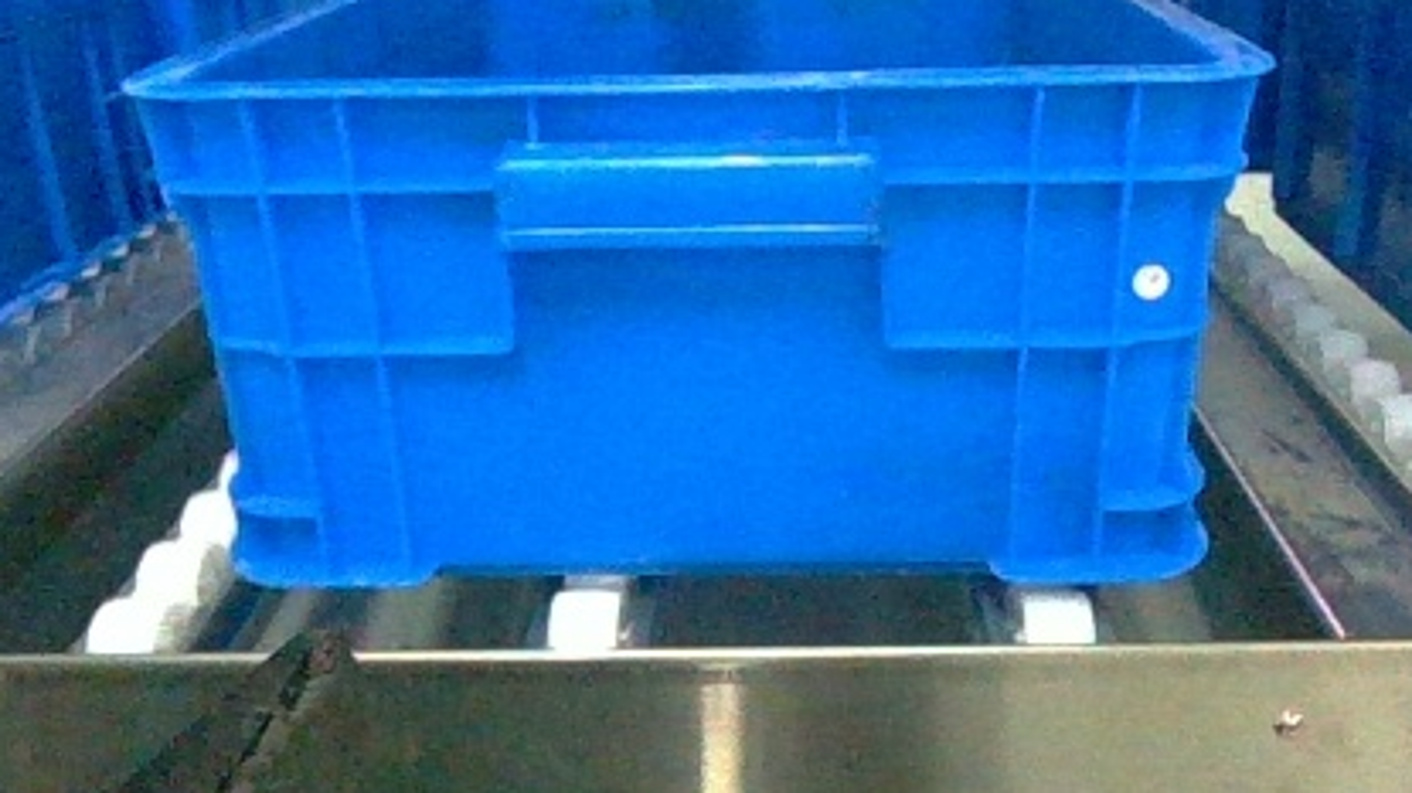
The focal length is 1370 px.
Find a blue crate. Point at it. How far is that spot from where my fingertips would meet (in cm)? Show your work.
Where the fingertips would meet: pixel (886, 682), depth ≈ 10.1 cm
Blue crate: pixel (801, 243), depth ≈ 36.6 cm
Forward = object depth - fingertip depth = 36.6 - 10.1 = 26.5 cm
Right of the fingertips ≈ 0.1 cm
Down from the fingertips ≈ -5.8 cm
Total distance = sqrt(forward^2 + right^2 + down^2) = sqrt(26.5^2 + 0.1^2 + (-5.8)^2) = 27.1 cm
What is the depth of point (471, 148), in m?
0.37
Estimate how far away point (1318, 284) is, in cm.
76.8
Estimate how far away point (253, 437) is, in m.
0.42
